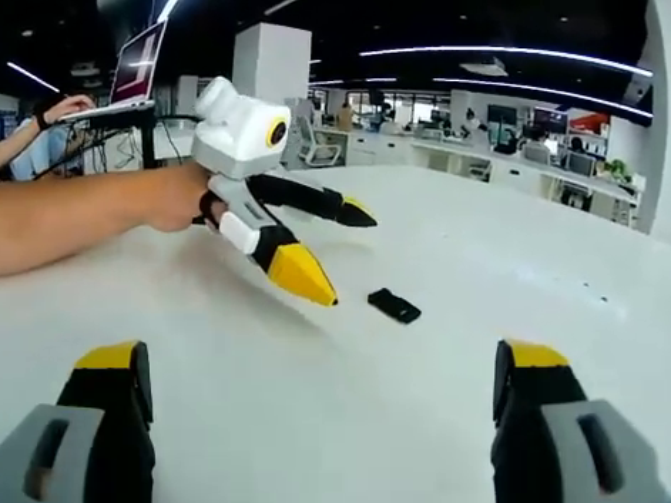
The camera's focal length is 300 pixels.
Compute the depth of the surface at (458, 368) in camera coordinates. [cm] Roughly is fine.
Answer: 17 cm
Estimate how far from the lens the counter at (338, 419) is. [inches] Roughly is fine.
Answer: 5 in
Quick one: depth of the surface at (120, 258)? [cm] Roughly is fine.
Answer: 26 cm
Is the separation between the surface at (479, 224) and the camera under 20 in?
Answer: Yes
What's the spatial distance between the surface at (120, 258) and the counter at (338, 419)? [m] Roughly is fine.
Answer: 0.27 m
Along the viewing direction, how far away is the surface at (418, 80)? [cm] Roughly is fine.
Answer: 484 cm
